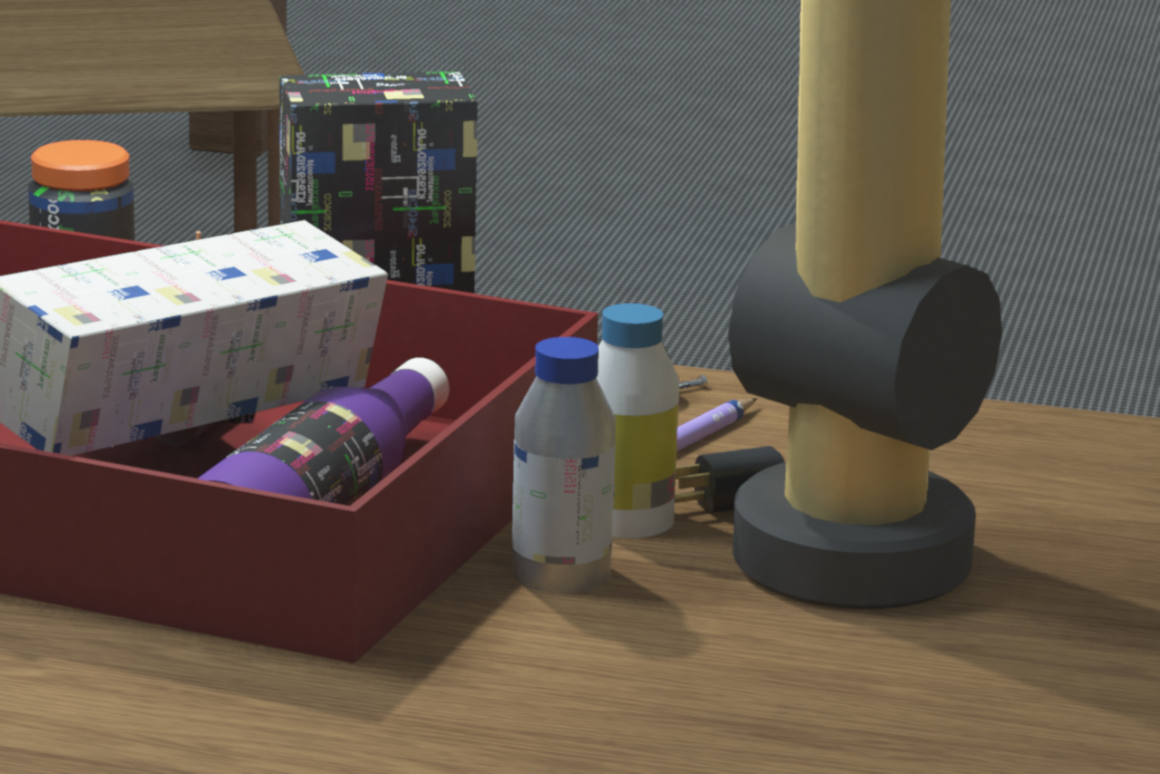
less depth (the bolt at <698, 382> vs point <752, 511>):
Point <752, 511>.
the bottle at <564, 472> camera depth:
157 cm.
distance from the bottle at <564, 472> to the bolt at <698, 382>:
30 cm.
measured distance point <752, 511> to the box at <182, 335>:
29 cm.
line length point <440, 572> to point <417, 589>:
3 cm.
